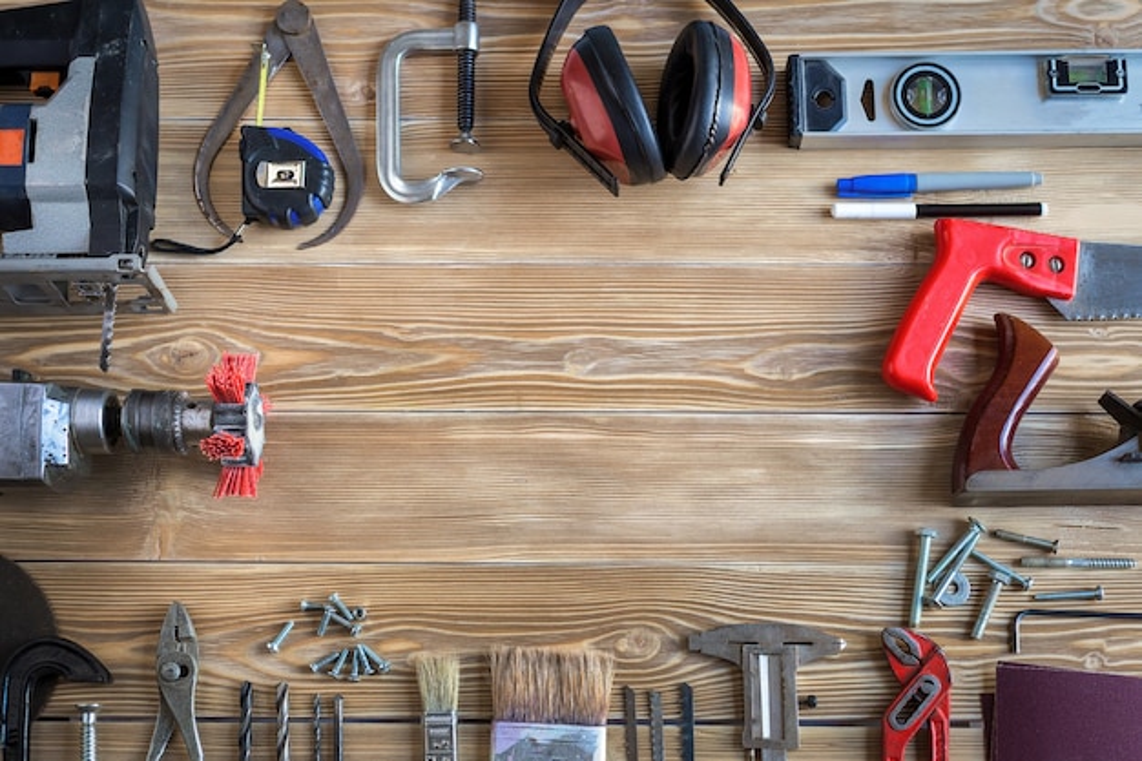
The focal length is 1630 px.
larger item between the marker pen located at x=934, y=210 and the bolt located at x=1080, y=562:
the marker pen
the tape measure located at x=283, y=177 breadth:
2.5 in
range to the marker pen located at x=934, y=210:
42.9 in
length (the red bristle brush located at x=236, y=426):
3.5 in
